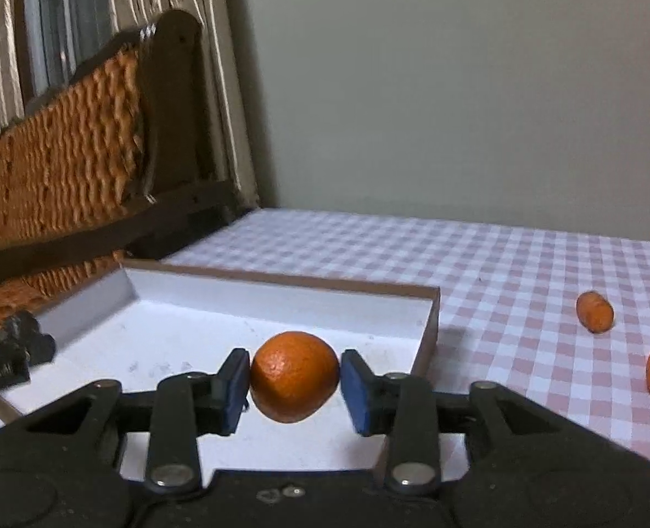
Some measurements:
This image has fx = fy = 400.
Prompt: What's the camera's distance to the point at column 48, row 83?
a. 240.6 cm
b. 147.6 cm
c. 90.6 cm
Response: b

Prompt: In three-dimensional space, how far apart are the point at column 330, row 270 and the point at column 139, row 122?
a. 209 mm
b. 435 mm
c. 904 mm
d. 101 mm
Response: b

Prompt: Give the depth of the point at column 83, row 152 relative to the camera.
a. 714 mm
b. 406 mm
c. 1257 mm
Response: a

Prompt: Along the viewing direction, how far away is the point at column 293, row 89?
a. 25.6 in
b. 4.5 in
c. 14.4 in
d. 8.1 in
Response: a

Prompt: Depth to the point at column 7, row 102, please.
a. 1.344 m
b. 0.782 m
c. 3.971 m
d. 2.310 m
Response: a

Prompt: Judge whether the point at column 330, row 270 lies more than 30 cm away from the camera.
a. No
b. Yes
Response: b

